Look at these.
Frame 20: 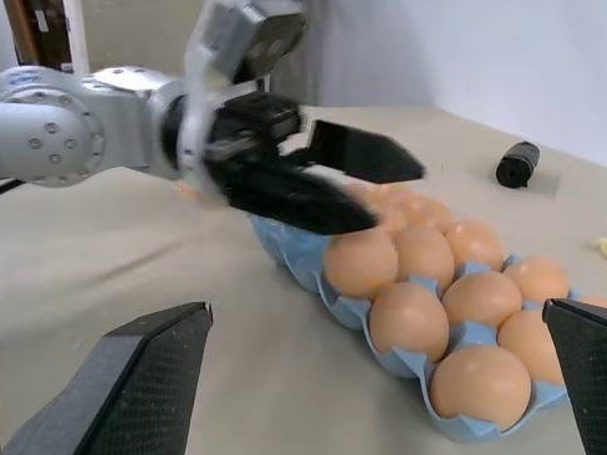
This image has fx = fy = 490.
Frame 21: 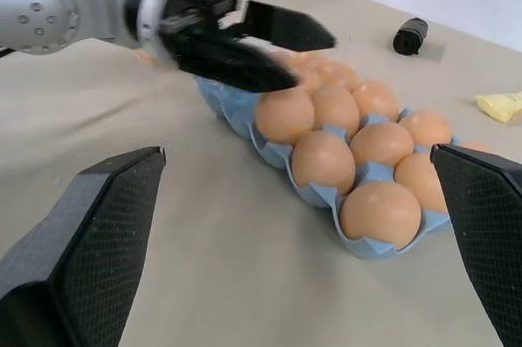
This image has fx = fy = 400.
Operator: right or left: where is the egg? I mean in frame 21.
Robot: Right
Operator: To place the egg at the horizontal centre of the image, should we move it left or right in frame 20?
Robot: Left
